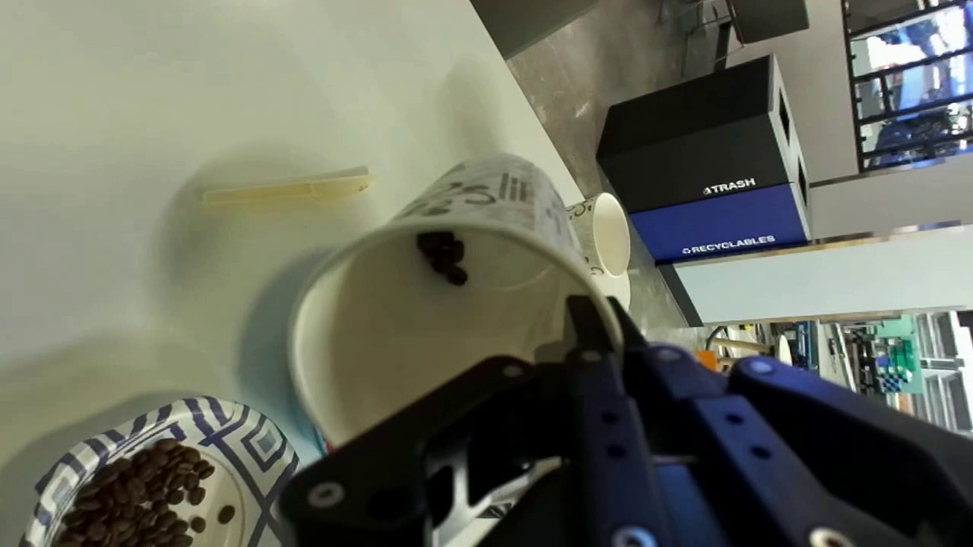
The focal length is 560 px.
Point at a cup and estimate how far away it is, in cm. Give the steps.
Pixel: (599, 221)
Endpoints: (591, 198), (618, 276)
Span in pixels = √((618 − 591)² + (276 − 198)²) = 83 px
True span ≈ 8.6 cm
Distance = focal length × true span / span in pixels = 560 × 8.6 / 83 = 58.0 cm
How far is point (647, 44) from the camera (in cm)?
341.5
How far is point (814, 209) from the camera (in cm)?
323.1
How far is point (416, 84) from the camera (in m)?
0.526
